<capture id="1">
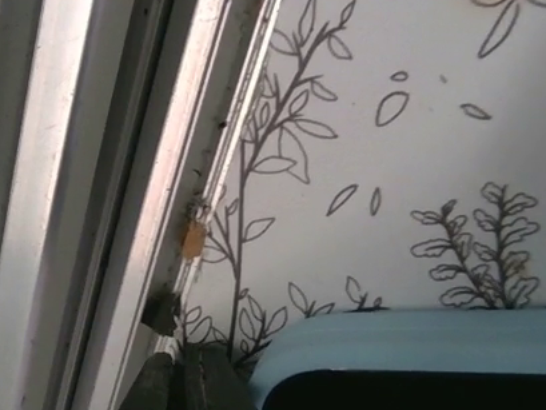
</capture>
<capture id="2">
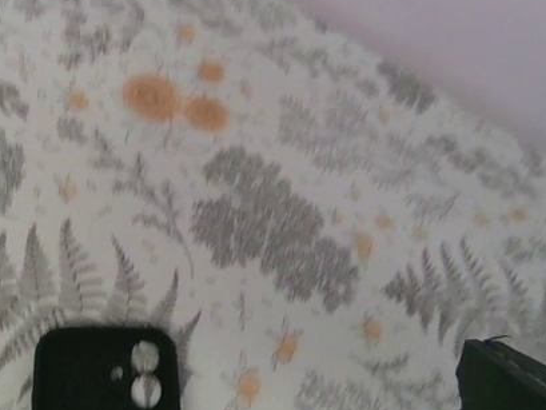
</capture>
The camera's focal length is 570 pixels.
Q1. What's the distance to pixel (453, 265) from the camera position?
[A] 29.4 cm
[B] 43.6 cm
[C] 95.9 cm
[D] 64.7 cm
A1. [B]

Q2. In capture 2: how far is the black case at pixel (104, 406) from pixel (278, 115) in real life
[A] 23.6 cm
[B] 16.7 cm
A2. [A]

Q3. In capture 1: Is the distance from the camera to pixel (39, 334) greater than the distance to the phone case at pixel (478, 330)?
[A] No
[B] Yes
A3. [B]

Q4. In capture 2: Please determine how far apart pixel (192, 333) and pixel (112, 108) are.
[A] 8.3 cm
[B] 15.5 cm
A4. [B]

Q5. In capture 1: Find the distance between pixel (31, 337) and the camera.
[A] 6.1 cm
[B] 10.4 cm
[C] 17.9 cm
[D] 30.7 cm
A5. [B]

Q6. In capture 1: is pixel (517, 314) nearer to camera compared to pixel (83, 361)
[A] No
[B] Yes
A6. [B]

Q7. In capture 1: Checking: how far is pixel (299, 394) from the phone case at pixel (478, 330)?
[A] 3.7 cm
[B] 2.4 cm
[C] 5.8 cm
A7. [B]

